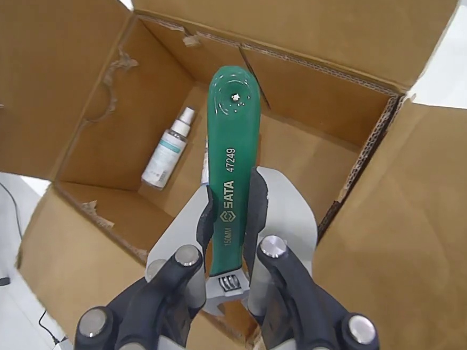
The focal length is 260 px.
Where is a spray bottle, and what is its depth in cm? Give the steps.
Position in the image: (168, 148)
Endpoints: (150, 185), (191, 108)
Apparent size = √((191 - 150)² + (185 - 108)²) = 87 px
Actual size ≈ 14.1 cm
Depth = focal length · actual size / apparent size = 260 · 14.1 / 87 = 42.1 cm
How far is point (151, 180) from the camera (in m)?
0.411
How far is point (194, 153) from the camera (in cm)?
42.8
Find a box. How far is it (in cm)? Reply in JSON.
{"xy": [143, 78], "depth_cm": 34.5}
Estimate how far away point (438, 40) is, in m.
0.145
